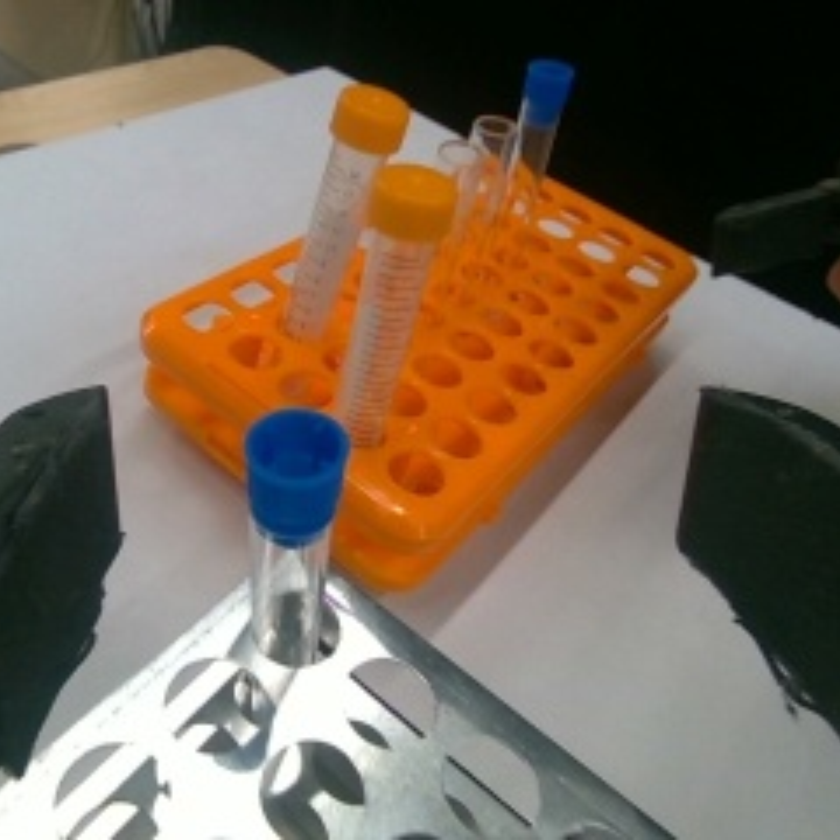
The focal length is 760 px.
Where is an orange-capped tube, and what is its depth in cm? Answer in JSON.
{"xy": [369, 113], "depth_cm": 20.4}
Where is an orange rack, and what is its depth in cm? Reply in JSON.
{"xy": [547, 316], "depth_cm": 29.7}
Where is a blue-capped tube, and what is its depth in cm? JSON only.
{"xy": [299, 439], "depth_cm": 12.0}
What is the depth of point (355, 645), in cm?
15.3
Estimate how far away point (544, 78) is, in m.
0.267
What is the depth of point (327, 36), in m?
1.297
